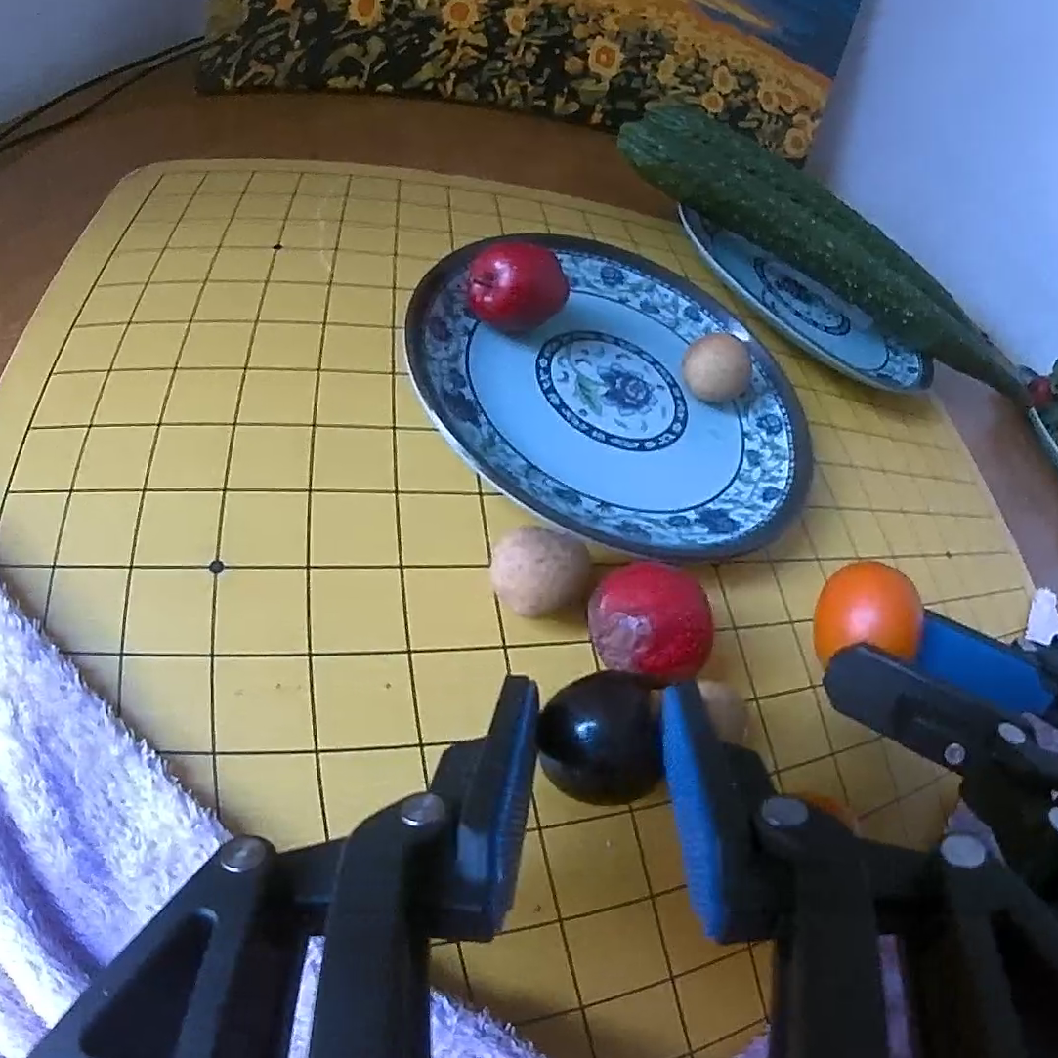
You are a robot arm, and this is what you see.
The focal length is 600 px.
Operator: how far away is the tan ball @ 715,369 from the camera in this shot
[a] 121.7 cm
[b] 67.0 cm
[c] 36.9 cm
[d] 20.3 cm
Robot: [d] 20.3 cm
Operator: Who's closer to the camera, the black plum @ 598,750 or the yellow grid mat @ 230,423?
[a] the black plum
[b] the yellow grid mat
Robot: [a] the black plum
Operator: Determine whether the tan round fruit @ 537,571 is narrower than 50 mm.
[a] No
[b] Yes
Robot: [b] Yes
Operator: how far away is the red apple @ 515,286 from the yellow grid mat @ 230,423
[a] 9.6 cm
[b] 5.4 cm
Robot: [a] 9.6 cm
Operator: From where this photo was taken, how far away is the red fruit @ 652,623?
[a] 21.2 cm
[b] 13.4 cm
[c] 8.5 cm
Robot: [b] 13.4 cm
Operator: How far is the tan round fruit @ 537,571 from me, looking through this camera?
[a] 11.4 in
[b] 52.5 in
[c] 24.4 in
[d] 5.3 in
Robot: [d] 5.3 in
